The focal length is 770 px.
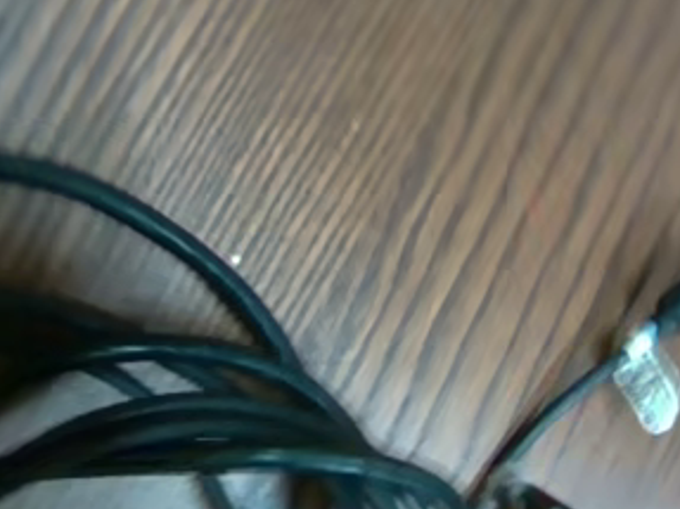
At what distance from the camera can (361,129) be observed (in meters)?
0.16

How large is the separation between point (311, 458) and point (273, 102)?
65mm

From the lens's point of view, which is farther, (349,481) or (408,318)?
(408,318)

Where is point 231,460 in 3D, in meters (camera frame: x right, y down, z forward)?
(-0.018, 0.033, 0.124)

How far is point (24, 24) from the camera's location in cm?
11.9

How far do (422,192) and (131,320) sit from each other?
0.07 meters

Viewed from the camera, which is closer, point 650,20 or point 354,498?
point 354,498

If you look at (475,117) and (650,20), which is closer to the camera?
(475,117)

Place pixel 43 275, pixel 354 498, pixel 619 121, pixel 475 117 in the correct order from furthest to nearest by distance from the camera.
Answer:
1. pixel 619 121
2. pixel 475 117
3. pixel 354 498
4. pixel 43 275

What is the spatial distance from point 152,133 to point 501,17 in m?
0.08

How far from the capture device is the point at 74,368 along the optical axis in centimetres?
12.7

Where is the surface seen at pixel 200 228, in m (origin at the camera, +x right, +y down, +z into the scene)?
(-0.026, -0.005, 0.139)

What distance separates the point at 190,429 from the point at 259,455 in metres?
0.01

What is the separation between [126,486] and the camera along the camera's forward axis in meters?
0.14

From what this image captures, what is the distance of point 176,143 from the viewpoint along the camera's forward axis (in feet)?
0.44

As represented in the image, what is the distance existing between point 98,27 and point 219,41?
2.2 cm

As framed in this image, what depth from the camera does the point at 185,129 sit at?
0.14 metres

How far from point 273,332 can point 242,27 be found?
0.187 ft

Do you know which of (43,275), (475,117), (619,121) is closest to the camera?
(43,275)

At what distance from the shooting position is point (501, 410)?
0.18m

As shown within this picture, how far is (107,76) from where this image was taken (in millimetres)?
128

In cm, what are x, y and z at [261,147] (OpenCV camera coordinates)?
(-1.5, -2.0, 14.4)

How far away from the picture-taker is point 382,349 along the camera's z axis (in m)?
0.16
